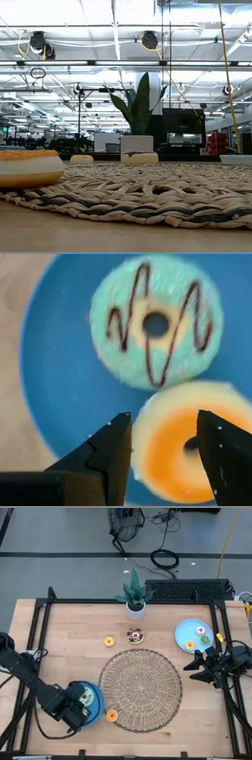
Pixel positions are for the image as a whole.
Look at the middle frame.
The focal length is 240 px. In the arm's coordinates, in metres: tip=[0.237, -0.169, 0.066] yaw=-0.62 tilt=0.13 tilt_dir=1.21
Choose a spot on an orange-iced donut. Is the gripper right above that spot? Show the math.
Orange-iced donut: pixel (186, 443)
Going straight down, the gripper lands at: (158, 390)
Gap right in the image: about 0.018 m
Gap up in the image: about -0.032 m
Image right, in the arm's axes = (cos(yaw), sin(yaw)) = (cos(-0.62), sin(-0.62)) = (0.814, -0.581)
Image up, in the arm's axes = (-sin(yaw), cos(yaw)) = (0.581, 0.814)
Move = gap right * image right + gap up * image up = 0.018 * (0.814, -0.581) + (-0.032) * (0.581, 0.814) = (-0.004, -0.037) m
New position = tip + move = (0.237, -0.169) + (-0.004, -0.037) = (0.233, -0.206) m
Distance to move = sqrt((-0.004)^2 + (-0.037)^2) = 0.037 m
Lined up (within 0.02 m)? 0.037 >= 0.02, so no
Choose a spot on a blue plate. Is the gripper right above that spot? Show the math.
Blue plate: pixel (64, 387)
Going straight down, the gripper lands at: (158, 390)
Gap right in the image: about -0.072 m
Gap up in the image: about -0.008 m
Image right, in the arm's axes = (cos(yaw), sin(yaw)) = (cos(-0.62), sin(-0.62)) = (0.814, -0.581)
Image up, in the arm's axes = (-sin(yaw), cos(yaw)) = (0.581, 0.814)
Move = gap right * image right + gap up * image up = -0.072 * (0.814, -0.581) + (-0.008) * (0.581, 0.814) = (-0.063, 0.035) m
New position = tip + move = (0.237, -0.169) + (-0.063, 0.035) = (0.174, -0.134) m
Distance to move = sqrt((-0.063)^2 + 0.035^2) = 0.072 m
Lined up (within 0.02 m)? 0.072 >= 0.02, so no
